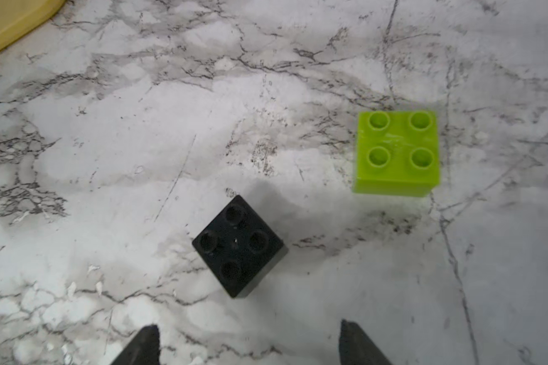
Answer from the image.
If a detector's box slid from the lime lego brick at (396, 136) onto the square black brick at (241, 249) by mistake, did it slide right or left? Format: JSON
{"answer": "left"}
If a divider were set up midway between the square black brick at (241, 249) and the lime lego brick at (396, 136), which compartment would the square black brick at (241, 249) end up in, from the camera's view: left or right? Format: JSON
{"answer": "left"}
